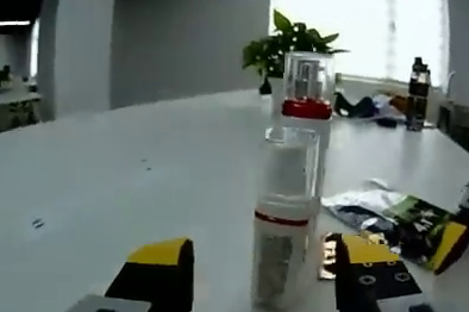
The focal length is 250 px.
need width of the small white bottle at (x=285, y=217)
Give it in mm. Roughly 30mm
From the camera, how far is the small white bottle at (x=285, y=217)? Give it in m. Roughly 0.119m
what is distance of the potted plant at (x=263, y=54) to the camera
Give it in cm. Roughly 89.8cm
